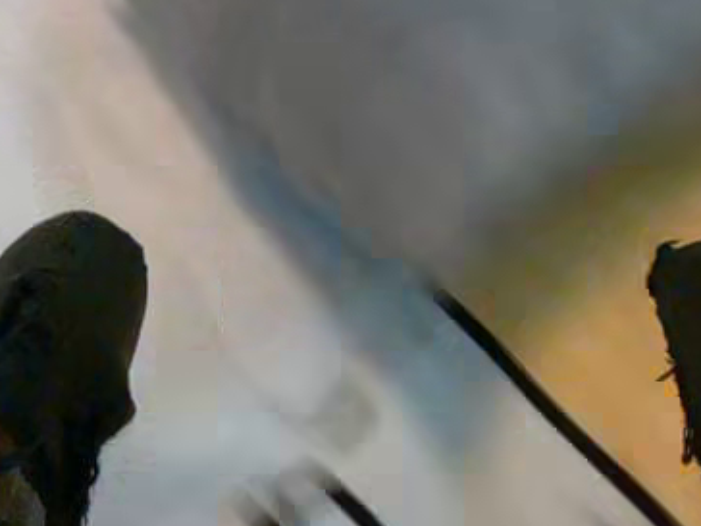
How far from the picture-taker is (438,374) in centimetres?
26.6

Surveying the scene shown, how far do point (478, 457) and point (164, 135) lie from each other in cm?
18.6

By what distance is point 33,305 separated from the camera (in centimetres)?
7.4

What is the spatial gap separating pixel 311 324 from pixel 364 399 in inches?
1.34

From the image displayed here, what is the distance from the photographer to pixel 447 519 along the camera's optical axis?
25.2 centimetres

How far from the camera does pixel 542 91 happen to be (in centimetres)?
21.2

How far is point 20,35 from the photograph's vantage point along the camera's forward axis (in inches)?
14.66

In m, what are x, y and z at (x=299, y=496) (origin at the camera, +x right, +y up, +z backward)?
(-0.016, -0.074, -0.256)

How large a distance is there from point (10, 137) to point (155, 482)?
0.536ft

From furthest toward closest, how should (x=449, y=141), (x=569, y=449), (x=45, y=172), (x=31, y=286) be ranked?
1. (x=45, y=172)
2. (x=569, y=449)
3. (x=449, y=141)
4. (x=31, y=286)

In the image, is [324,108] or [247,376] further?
[247,376]

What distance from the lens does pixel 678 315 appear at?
0.327 ft

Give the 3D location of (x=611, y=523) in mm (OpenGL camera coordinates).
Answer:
(81, -80, -249)

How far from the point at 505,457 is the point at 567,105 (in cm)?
11.4

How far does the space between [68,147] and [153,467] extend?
0.470ft

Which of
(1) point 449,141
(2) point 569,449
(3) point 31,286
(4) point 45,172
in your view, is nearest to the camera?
(3) point 31,286

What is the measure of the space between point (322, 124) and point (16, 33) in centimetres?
23.3

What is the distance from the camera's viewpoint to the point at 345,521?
25.3 centimetres

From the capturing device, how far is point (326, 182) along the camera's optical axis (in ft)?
0.726

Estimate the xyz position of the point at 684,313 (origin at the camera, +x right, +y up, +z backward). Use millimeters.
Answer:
(42, -6, -98)

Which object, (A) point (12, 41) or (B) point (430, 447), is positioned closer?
(B) point (430, 447)

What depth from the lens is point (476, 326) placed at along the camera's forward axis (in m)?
0.273

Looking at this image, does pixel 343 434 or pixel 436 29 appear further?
pixel 343 434
